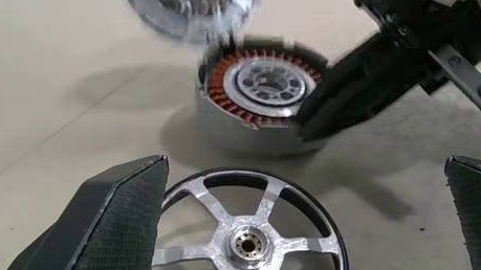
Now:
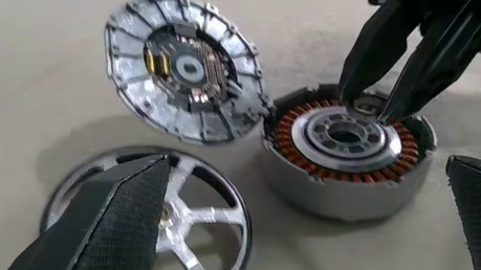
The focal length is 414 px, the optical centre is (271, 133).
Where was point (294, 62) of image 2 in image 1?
hidden
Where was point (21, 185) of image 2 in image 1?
hidden
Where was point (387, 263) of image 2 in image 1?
out of view
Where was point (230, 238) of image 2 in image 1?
[319, 264]
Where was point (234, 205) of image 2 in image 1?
[327, 233]
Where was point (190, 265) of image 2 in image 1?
out of view
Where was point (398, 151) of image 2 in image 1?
out of view
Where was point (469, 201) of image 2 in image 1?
on the gripper
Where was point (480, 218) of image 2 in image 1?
on the gripper
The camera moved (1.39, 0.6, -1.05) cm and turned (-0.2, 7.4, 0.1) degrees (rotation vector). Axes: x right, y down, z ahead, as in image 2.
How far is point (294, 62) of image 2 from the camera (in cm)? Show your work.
Same point in image 1: hidden, so can't triangulate
Estimated depth ≈ 29.5 cm
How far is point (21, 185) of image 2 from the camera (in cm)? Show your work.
Same point in image 1: hidden, so can't triangulate
Estimated depth ≈ 17.6 cm
